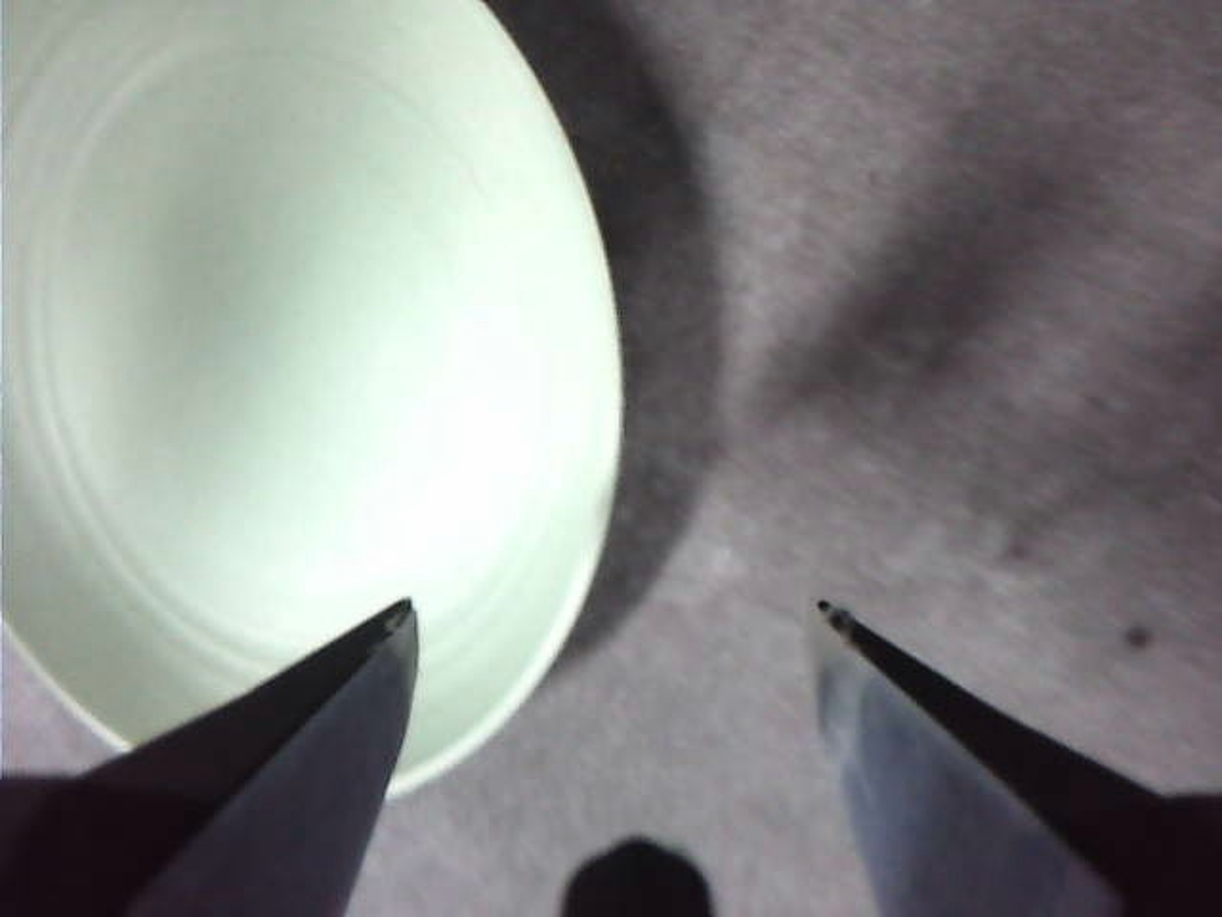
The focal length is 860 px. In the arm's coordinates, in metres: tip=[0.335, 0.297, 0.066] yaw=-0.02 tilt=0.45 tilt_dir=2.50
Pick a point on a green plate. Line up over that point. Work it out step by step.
Green plate: pixel (287, 363)
Going straight down, the gripper lands at: (713, 553)
Error right in the image ≈ -0.106 m
Error up in the image ≈ 0.038 m
Image right, in the arm's axes = (cos(yaw), sin(yaw)) = (cos(-0.02), sin(-0.02)) = (1.000, -0.020)
Image up, in the arm's axes = (-sin(yaw), cos(yaw)) = (0.020, 1.000)
Move = error right · image right + error up · image up = -0.106 · (1.000, -0.020) + 0.038 · (0.020, 1.000) = (-0.105, 0.040) m
Goal = tip + move = (0.335, 0.297) + (-0.105, 0.040) = (0.230, 0.337) m
Distance to move = √((-0.105)² + 0.040²) = 0.112 m
Lined up before the move (within 0.02 m)? 0.112 ≥ 0.02, so no
